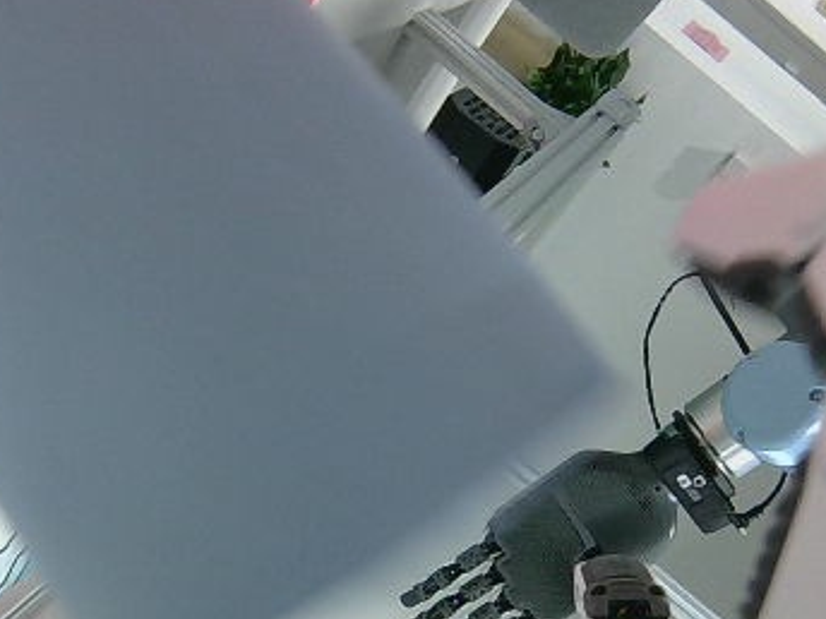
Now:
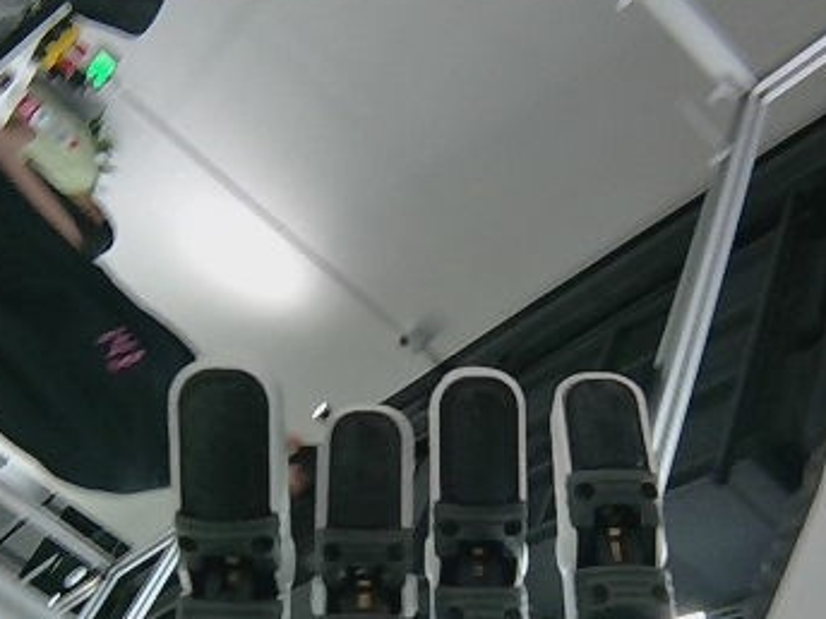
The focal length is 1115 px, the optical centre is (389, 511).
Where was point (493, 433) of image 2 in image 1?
moved
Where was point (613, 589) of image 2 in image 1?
moved
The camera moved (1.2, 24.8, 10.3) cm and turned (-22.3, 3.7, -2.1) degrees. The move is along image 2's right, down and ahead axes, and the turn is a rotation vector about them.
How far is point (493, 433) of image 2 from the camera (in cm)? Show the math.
Same point in image 1: it moved, so can't triangulate
Estimated depth ≈ 21.9 cm
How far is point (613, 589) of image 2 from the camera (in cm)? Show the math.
Same point in image 1: it moved, so can't triangulate
Estimated depth ≈ 19.5 cm
